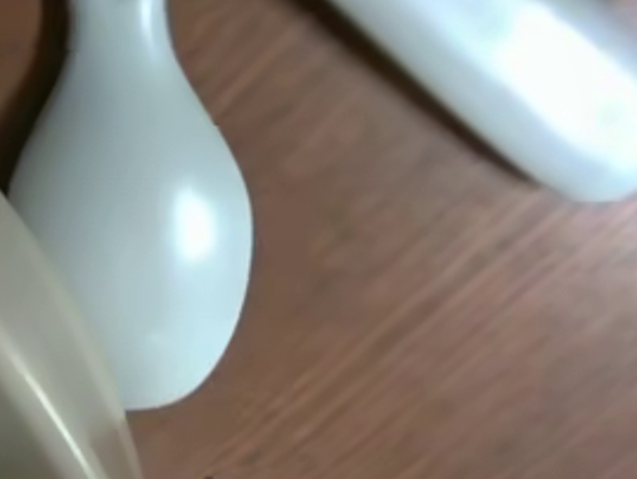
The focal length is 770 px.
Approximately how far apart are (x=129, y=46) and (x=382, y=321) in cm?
5.7

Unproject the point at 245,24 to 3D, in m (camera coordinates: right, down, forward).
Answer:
(-0.010, -0.028, 0.102)

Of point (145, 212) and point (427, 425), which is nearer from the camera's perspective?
point (145, 212)

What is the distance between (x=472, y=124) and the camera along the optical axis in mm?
113

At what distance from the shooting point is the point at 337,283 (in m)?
0.119

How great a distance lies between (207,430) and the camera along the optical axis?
0.401 ft

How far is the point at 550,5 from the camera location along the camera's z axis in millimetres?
107

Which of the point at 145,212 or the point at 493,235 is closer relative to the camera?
the point at 145,212

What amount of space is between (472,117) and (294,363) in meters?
0.045

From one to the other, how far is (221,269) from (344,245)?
0.066 feet

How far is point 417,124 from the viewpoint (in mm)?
114

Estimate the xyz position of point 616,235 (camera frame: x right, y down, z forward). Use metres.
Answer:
(0.044, 0.000, 0.128)

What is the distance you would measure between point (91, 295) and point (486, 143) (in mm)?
60

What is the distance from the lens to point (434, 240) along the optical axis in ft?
0.396

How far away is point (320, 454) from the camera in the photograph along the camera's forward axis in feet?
0.424

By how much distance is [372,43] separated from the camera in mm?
108

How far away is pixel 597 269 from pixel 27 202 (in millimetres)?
87

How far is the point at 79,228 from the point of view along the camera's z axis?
0.100 m

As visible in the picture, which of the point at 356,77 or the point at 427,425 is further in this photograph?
the point at 427,425

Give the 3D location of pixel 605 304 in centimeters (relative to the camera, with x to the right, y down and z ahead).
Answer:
(4.3, 1.0, 13.2)

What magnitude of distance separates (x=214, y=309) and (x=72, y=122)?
33mm
